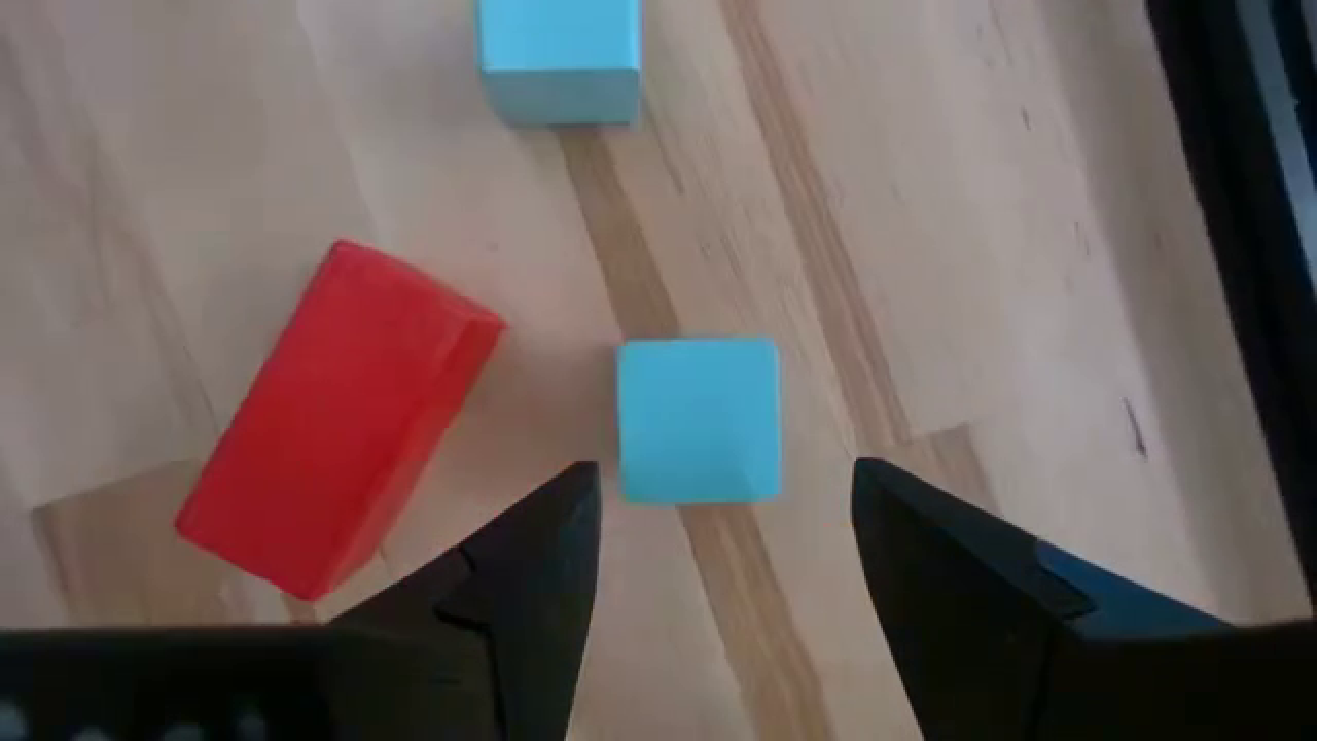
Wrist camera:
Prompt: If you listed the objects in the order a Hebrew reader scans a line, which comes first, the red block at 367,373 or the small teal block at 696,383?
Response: the small teal block

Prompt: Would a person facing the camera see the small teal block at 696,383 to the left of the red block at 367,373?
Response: yes

